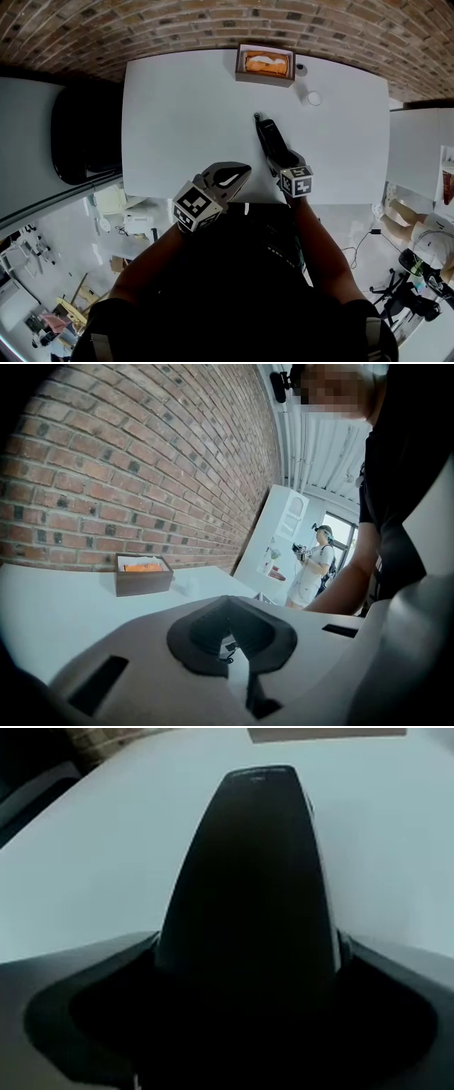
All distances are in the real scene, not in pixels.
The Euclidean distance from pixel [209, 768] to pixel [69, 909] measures 24.3 centimeters.
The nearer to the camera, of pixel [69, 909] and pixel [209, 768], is pixel [69, 909].
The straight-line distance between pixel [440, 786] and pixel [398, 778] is 3.6 centimeters.
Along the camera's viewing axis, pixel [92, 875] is 28.8 centimeters out.
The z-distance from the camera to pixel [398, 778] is 17.1 centimeters.
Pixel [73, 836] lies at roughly 37.6 centimeters from the camera.
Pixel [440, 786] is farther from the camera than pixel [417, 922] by 2.6 centimeters.
